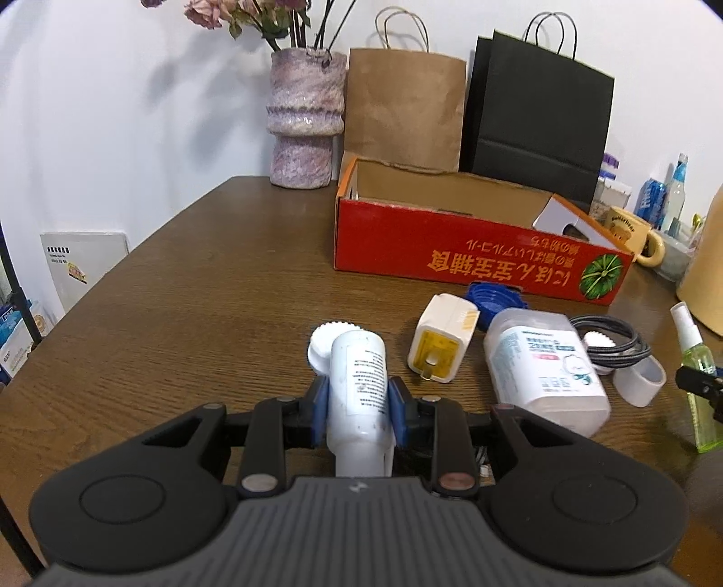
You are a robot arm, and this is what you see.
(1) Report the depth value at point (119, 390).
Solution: In camera coordinates, point (119, 390) has a depth of 6.6in.
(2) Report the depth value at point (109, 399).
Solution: In camera coordinates, point (109, 399) has a depth of 6.4in.
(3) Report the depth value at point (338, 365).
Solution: In camera coordinates, point (338, 365) has a depth of 5.7in.
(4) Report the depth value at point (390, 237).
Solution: In camera coordinates, point (390, 237) has a depth of 11.5in.
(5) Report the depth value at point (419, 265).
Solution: In camera coordinates, point (419, 265) has a depth of 12.1in.
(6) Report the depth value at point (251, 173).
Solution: In camera coordinates, point (251, 173) has a depth of 25.0in.
